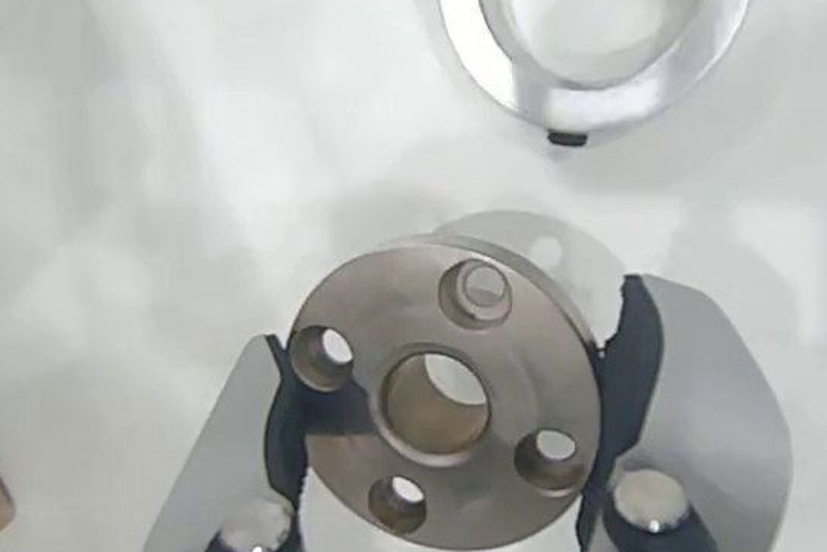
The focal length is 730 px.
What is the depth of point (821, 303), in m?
0.13
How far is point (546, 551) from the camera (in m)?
0.17
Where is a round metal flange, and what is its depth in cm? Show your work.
Position in the image: (456, 428)
Edges: (418, 237), (477, 548)
Apparent span = sqrt((477 - 418)**2 + (548 - 237)**2) = 317 px
Actual span ~ 5.2 cm
Distance = focal length * actual span / apparent span = 730 * 5.2 / 317 = 12.0 cm
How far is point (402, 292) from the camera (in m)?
0.11
